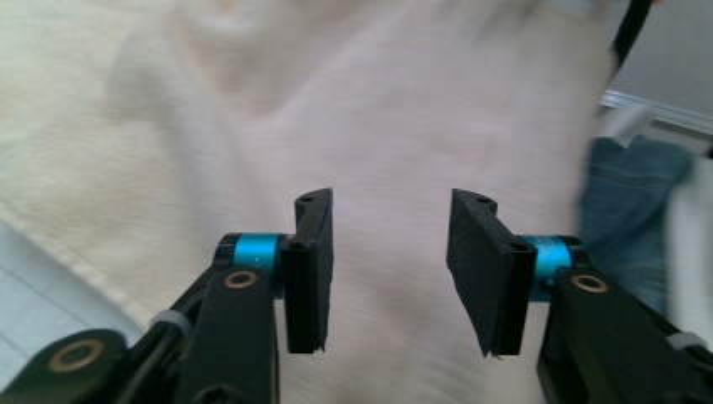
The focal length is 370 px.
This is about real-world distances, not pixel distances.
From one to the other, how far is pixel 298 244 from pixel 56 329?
149 mm

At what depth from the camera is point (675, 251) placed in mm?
224

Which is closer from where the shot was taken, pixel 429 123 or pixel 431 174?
pixel 431 174

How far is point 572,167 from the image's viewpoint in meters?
0.201

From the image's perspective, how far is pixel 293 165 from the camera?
20.6 cm

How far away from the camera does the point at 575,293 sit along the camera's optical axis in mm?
65

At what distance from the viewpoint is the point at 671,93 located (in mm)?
1231

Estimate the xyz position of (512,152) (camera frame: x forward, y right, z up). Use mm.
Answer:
(206, 89, 28)

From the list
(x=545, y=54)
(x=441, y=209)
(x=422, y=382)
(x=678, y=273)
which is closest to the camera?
(x=422, y=382)

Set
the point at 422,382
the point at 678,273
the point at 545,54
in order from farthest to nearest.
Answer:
the point at 545,54, the point at 678,273, the point at 422,382

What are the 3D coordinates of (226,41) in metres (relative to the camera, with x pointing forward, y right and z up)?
(0.280, -0.100, 0.124)

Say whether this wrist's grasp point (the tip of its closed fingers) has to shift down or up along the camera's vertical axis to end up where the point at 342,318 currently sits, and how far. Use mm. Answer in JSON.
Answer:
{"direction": "down", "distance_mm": 43}

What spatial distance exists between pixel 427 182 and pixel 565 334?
0.443 feet

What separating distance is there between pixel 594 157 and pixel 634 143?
40mm

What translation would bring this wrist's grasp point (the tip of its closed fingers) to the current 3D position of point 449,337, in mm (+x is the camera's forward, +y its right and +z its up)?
(33, 27, -48)

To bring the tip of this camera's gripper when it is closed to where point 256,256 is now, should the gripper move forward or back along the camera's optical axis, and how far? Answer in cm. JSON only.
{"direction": "back", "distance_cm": 3.2}

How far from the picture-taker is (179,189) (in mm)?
199

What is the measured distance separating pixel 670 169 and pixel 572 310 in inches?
12.37

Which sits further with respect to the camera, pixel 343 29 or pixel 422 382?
pixel 343 29

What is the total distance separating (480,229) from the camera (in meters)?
0.085

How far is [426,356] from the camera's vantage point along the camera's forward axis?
14.2cm

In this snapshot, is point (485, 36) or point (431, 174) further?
point (485, 36)

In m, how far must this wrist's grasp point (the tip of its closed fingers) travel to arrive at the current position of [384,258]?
0.059

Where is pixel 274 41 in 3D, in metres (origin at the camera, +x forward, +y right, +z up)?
(0.276, -0.061, 0.122)

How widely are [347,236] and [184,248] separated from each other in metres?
0.080

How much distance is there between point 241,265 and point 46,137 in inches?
9.11

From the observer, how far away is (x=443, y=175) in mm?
197
